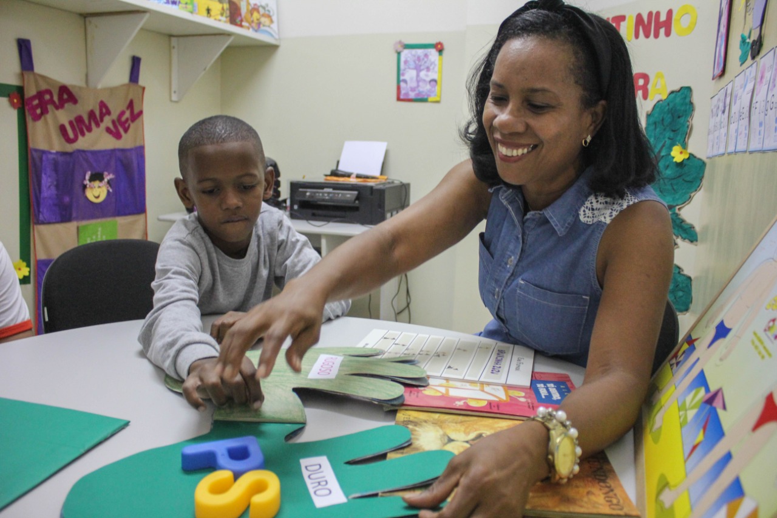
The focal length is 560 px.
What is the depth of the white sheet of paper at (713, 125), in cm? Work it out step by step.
Endpoints: (716, 94), (710, 158)
Physical span ≈ 19.7 cm
Span in the image = √((716 − 710)² + (158 − 94)²) = 64 px
Distance from the camera = focal length × physical span ÷ span in the image = 560 × 19.7 ÷ 64 = 172.4 cm
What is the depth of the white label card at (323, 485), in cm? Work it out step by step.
Endpoints: (311, 457), (333, 505)
Physical span ≈ 5.9 cm
Span in the image = √((333 − 311)² + (505 − 457)²) = 53 px
Distance from the camera = focal length × physical span ÷ span in the image = 560 × 5.9 ÷ 53 = 62.3 cm
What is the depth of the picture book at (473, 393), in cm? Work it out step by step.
Endpoints: (402, 401), (573, 390)
Physical span ≈ 25.6 cm
Span in the image = √((573 − 402)² + (401 − 390)²) = 171 px
Distance from the camera = focal length × physical span ÷ span in the image = 560 × 25.6 ÷ 171 = 83.8 cm
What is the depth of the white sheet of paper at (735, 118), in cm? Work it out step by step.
Endpoints: (740, 73), (729, 153)
Physical span ≈ 20.1 cm
Span in the image = √((740 − 729)² + (153 − 73)²) = 81 px
Distance from the camera = focal length × physical span ÷ span in the image = 560 × 20.1 ÷ 81 = 139.0 cm
